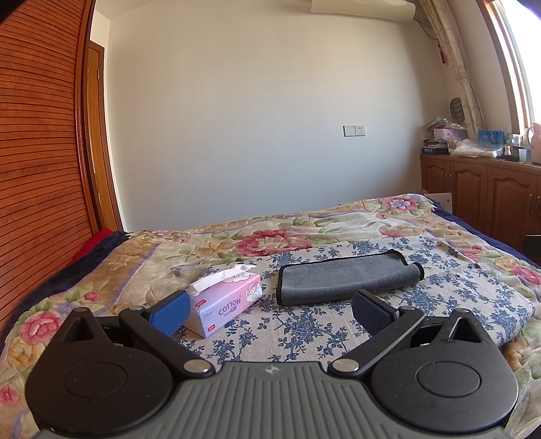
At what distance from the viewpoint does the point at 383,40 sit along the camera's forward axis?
4.757 ft

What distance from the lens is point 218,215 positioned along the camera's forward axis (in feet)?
6.08

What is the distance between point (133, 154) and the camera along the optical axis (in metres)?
1.68

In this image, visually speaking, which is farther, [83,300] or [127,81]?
[127,81]

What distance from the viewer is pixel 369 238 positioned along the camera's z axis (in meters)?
0.77

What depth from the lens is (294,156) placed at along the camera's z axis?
5.721 feet

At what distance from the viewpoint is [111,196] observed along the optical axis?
1672 mm

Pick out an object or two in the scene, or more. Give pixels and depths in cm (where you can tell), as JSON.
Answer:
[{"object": "pink tissue box", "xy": [225, 301], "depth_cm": 40.5}, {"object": "wooden wardrobe", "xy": [37, 169]}, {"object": "black hem", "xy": [279, 286]}, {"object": "blue-flowered cloth", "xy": [304, 324], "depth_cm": 38.9}, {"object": "floral bedspread", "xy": [271, 236], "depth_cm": 92.6}]

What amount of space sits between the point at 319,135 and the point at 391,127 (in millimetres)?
601

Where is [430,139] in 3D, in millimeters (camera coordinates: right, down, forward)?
(1234, -739, 1589)

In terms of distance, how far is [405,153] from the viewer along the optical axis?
174.0cm

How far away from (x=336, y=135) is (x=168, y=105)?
50.15 inches

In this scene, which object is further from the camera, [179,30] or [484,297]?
[179,30]

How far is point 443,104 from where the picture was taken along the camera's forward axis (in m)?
1.59

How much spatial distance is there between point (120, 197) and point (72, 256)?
49.80 inches

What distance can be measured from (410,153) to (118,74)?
8.109ft

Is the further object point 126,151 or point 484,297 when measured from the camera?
point 126,151

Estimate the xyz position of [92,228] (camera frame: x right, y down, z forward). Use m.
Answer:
(-0.732, -0.022, 0.830)
